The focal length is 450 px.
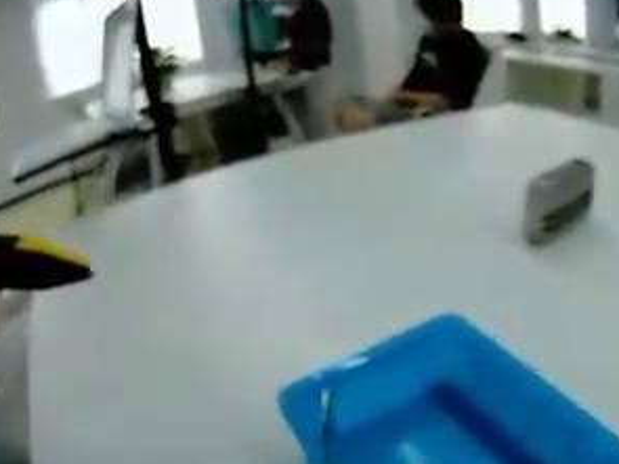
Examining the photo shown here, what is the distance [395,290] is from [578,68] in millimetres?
2800

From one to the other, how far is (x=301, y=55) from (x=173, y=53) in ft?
3.608

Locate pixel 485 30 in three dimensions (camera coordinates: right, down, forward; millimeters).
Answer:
(2034, -2428, 4583)

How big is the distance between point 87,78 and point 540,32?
5.410 meters

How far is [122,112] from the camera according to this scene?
0.799 meters

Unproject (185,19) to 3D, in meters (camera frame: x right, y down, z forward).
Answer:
(-1.118, -1.915, 3.568)

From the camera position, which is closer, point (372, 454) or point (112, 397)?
point (372, 454)

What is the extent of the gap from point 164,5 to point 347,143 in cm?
346.2

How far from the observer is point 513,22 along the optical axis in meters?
4.704

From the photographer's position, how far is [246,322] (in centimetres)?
37.0

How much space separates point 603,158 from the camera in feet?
2.148

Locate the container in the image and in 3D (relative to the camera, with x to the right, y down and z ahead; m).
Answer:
[578,458], at (0.135, 0.112, 0.173)

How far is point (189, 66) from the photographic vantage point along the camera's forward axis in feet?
12.229

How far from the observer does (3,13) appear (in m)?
2.751

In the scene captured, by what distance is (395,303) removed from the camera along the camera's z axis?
36.9cm

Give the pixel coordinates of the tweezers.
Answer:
(328, 439)

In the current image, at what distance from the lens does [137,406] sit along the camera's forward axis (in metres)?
0.291

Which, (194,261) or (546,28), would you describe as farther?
(546,28)

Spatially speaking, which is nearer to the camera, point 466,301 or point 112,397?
point 112,397
